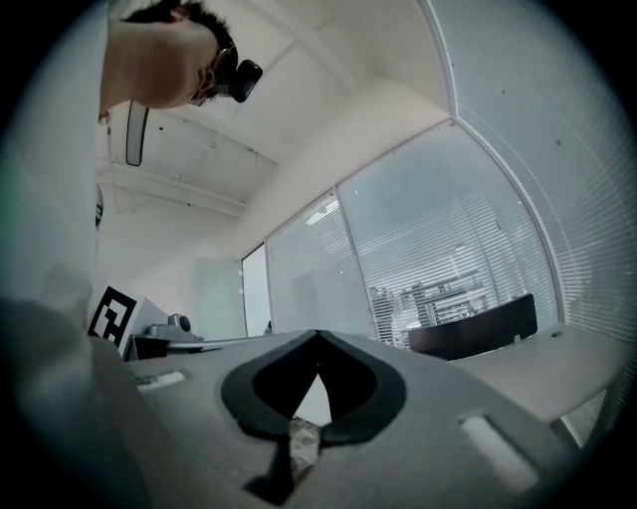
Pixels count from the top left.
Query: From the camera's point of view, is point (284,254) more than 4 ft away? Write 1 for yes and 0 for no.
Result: 1
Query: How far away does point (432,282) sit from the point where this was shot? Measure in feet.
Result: 2.6
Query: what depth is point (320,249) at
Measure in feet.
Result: 4.6
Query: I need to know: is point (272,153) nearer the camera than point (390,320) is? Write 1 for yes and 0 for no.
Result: 0
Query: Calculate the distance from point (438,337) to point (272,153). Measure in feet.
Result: 9.8
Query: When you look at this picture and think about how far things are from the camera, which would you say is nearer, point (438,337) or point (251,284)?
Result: point (438,337)
